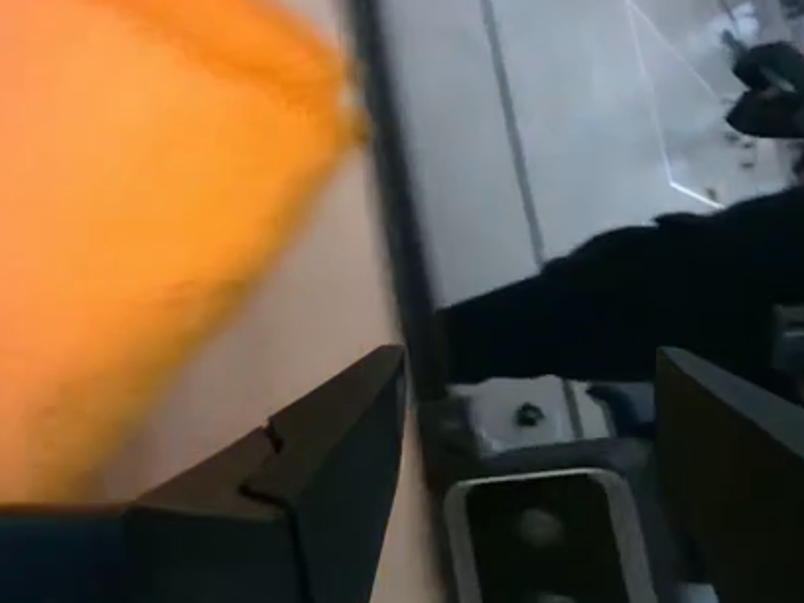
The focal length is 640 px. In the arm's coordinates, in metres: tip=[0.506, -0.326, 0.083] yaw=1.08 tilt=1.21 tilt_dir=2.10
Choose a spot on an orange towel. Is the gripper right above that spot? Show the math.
Orange towel: pixel (93, 134)
Where the gripper would land: (307, 434)
Error right in the picture ≈ -0.061 m
Error up in the picture ≈ 0.039 m
Picture right, in the arm's axes = (cos(yaw), sin(yaw)) = (cos(1.08), sin(1.08)) = (0.471, 0.882)
Picture up, in the arm's axes = (-sin(yaw), cos(yaw)) = (-0.882, 0.471)
Move = error right * picture right + error up * picture up = -0.061 * (0.471, 0.882) + 0.039 * (-0.882, 0.471) = (-0.063, -0.035) m
Target = tip + move = (0.506, -0.326) + (-0.063, -0.035) = (0.443, -0.361) m
Distance to move = sqrt((-0.063)^2 + (-0.035)^2) = 0.072 m
Lined up (within 0.02 m)? 0.072 >= 0.02, so no
